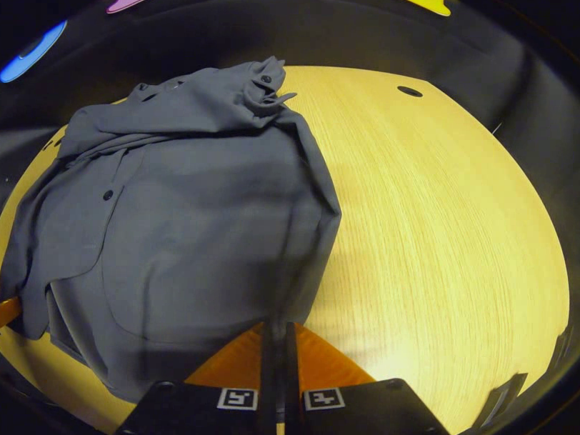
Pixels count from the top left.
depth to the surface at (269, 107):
8.6 in
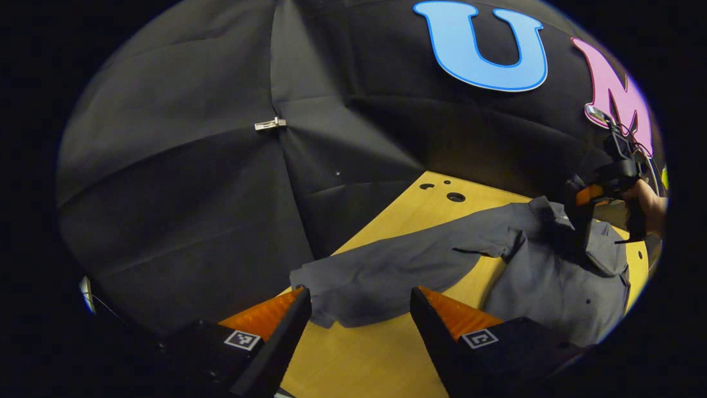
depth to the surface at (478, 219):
16.0 in
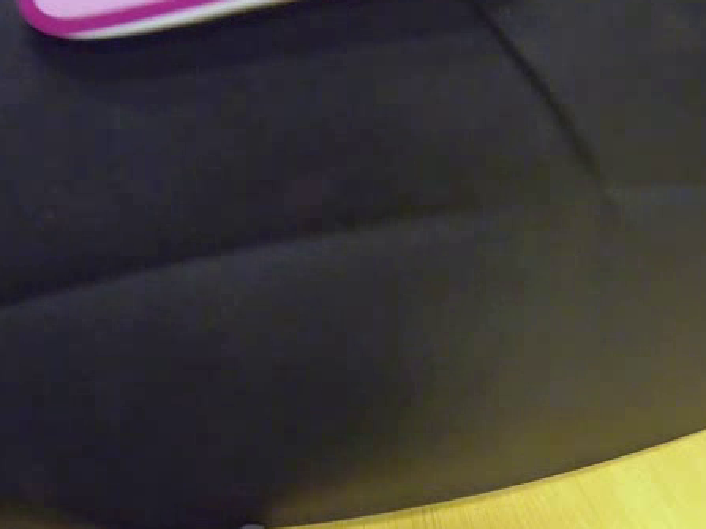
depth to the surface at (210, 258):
6.7 in
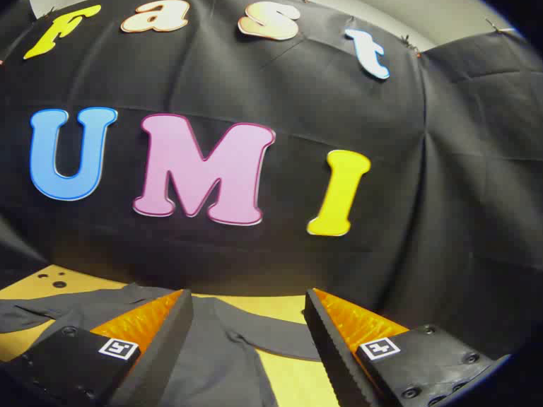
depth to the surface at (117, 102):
16.9 in
